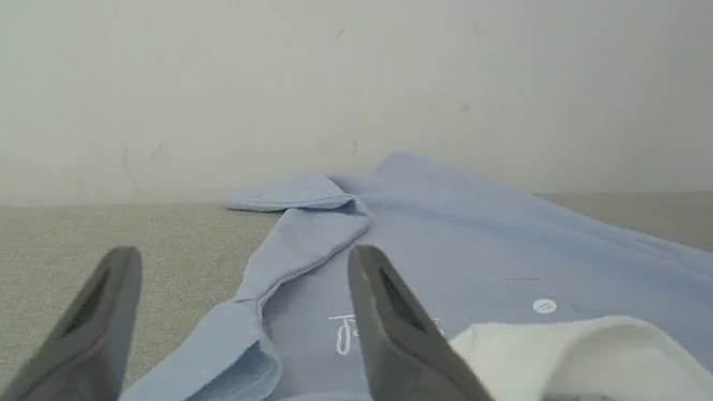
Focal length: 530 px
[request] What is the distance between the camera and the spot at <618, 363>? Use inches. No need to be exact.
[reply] 9 in from the camera.
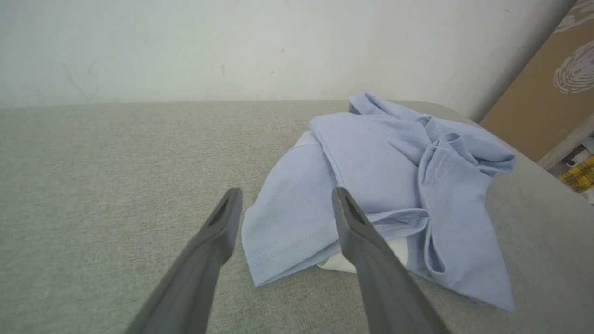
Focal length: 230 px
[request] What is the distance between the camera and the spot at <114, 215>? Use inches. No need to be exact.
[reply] 7 in from the camera.
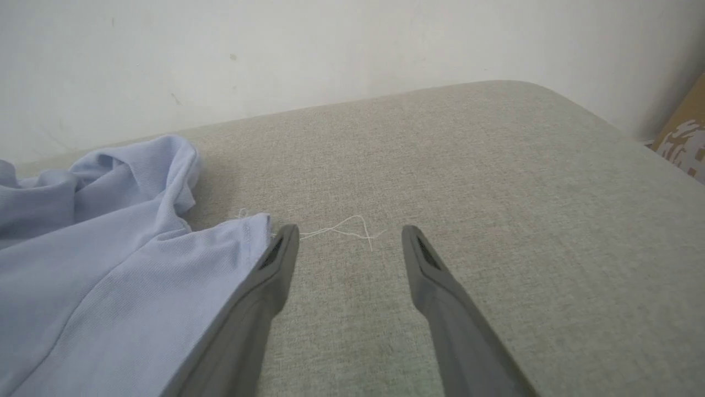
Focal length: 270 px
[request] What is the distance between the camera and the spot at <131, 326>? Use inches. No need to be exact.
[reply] 6 in from the camera.
